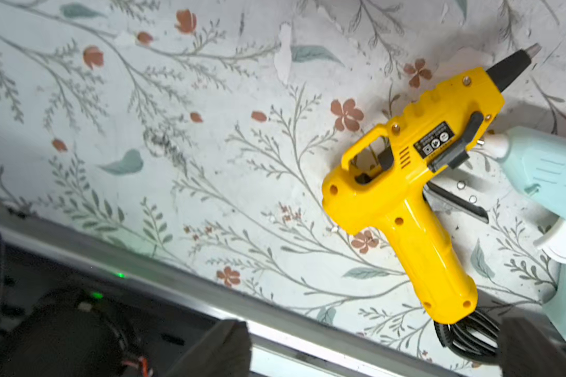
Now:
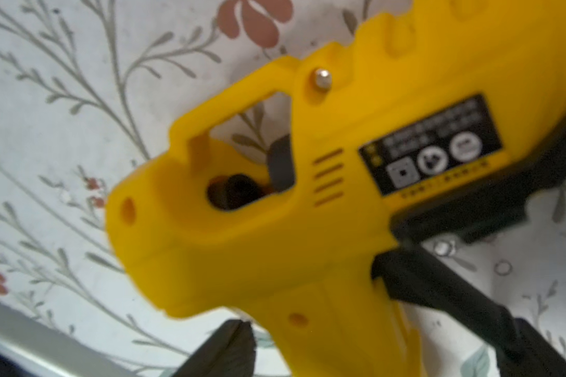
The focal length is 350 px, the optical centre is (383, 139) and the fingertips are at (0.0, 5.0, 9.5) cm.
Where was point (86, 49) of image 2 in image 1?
[283, 150]
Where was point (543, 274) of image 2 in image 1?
[491, 197]
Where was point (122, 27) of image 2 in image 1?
[298, 138]
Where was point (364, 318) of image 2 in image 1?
[424, 214]
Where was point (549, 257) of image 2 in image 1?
[491, 188]
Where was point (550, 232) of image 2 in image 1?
[487, 176]
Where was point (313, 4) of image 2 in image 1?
[370, 111]
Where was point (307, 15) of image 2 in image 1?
[369, 115]
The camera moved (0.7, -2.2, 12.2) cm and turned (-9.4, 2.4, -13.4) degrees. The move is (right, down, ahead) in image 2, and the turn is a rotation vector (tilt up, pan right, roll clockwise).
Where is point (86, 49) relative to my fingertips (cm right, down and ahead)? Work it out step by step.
Match in image 1: (283, 150)
Lens distortion: small
Without the rotation = (283, 150) rotated by (9.4, -2.4, 13.4) degrees = (273, 67)
Shift in x = 273 − 86 = 187 px
Pixels from centre = 273 − 383 = -110 px
Depth = (focal length × move right − pixels from centre × move ahead) / shift = (350 × 0.7 − (-110) × 12.2) / 187 = (245 − (-1342)) / 187 = 1587 / 187 = 8.5 cm
Right of the camera = (x − centre x) × depth / focal length = (86 − 383) × 8.5 / 350 = -7.2 cm
Down from the camera = (y − centre y) × depth / focal length = (49 − 139) × 8.5 / 350 = -2.2 cm
From the fingertips = (right, down, depth) − fingertips = (-7.2, -2.2, 8.5) − (0.0, 5.0, 9.5) = (-7.2, -7.2, -1.0) cm
Would closing now pinch that exact spot? no
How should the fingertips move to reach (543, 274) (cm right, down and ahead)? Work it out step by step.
Match in image 1: (491, 197)
Lens distortion: small
Without the rotation = (491, 197) rotated by (9.4, -2.4, 13.4) degrees = (464, 160)
Shift in y = 160 − 274 = -114 px
Pixels from centre = 160 − 139 = 21 px
Depth = (focal length × move down − pixels from centre × move ahead) / shift = (350 × (-2.2) − 21 × 12.2) / (-114) = (-770 − 256.2) / (-114) = -1026.2 / (-114) = 9.0 cm
Right of the camera ≈ 4.2 cm
Down from the camera ≈ 3.3 cm
From the fingertips = (right, down, depth) − fingertips = (4.2, 3.3, 9.0) − (0.0, 5.0, 9.5) = (4.2, -1.7, -0.5) cm
Would closing now pinch that exact spot? maybe
